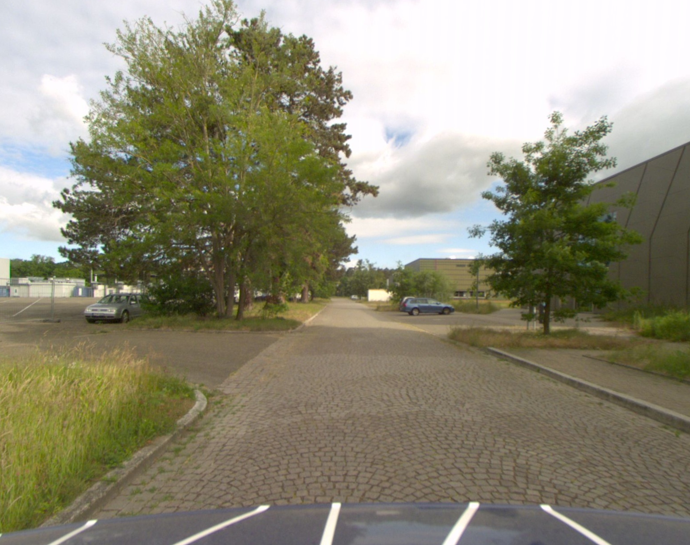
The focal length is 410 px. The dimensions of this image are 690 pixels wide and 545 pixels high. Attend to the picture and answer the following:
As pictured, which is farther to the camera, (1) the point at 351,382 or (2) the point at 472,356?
(2) the point at 472,356

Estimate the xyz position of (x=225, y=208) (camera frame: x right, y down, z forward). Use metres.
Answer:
(-4.48, -2.36, 15.31)

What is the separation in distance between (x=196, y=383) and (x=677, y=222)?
27.7m

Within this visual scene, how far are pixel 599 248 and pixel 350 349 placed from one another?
25.6 feet

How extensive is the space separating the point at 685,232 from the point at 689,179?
287 cm

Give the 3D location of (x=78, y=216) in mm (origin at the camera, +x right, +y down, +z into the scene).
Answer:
(-14448, -2995, 21968)

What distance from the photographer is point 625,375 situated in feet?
27.0

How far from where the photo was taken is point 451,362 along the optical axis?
33.8 ft

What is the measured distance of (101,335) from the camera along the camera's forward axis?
50.4 ft

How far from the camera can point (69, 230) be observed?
72.0ft

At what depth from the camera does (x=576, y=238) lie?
12961 millimetres

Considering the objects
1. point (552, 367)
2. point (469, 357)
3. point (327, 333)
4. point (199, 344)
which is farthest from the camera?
point (327, 333)

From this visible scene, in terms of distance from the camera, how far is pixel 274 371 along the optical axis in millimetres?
8948

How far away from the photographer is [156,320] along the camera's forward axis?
703 inches

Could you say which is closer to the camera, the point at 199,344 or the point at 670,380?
the point at 670,380

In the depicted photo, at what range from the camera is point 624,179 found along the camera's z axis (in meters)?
28.6

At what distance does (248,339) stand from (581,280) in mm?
11126

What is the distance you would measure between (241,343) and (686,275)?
24572 millimetres

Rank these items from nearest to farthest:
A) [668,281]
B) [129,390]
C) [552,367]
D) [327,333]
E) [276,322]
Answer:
1. [129,390]
2. [552,367]
3. [327,333]
4. [276,322]
5. [668,281]

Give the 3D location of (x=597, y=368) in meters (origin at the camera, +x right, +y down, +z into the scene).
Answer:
(5.52, 2.14, 8.97)

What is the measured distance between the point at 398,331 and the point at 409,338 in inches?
114

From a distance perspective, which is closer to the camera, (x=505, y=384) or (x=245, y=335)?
(x=505, y=384)

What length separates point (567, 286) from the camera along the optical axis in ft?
47.9
